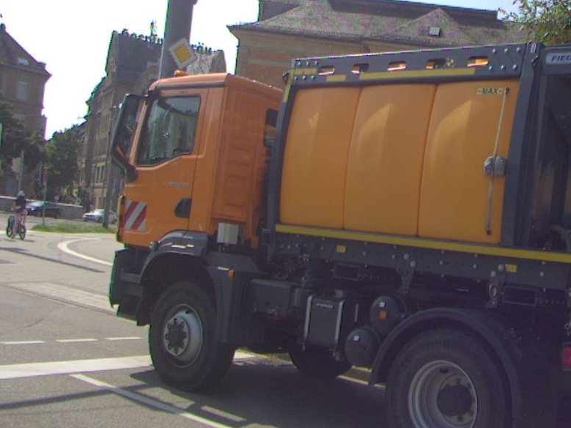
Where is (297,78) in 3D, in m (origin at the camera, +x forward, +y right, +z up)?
(6.58, 0.13, 1.15)

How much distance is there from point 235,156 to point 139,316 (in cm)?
183

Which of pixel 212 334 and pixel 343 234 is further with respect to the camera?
pixel 212 334

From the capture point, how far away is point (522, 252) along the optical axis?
15.5ft

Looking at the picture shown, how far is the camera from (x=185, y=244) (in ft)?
24.1

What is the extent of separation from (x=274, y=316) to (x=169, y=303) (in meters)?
1.31

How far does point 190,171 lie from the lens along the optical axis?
7.45 m

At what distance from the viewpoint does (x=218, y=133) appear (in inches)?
285

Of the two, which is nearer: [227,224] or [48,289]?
[227,224]

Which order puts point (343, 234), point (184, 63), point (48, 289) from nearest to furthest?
1. point (343, 234)
2. point (184, 63)
3. point (48, 289)

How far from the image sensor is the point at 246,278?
683 cm

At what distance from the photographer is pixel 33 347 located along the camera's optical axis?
28.8 feet

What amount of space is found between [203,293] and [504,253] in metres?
3.24

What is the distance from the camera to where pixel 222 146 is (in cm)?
726

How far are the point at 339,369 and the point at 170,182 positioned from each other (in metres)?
2.79

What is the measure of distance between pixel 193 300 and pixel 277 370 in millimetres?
2121

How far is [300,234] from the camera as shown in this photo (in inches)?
246

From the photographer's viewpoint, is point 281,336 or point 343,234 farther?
point 281,336

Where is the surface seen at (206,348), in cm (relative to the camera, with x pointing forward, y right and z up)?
(701, -72, -122)

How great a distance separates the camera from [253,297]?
6.72 m

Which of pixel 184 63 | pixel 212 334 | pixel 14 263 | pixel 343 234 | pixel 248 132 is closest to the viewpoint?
pixel 343 234

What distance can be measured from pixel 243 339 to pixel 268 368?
228 centimetres

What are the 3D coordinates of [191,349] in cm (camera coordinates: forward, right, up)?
(713, -86, -124)
